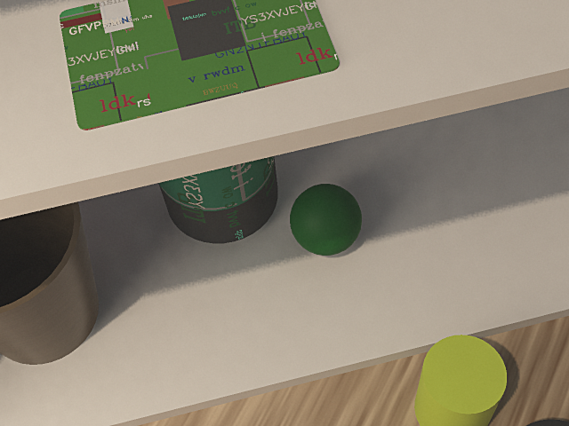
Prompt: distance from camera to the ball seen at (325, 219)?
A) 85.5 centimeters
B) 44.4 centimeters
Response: B

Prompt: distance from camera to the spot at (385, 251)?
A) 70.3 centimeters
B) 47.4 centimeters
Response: B

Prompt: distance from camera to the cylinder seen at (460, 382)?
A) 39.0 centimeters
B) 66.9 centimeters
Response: A

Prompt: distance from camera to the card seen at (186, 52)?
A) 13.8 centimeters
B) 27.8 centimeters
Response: B

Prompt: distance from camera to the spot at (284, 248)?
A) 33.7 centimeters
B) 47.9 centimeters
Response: B

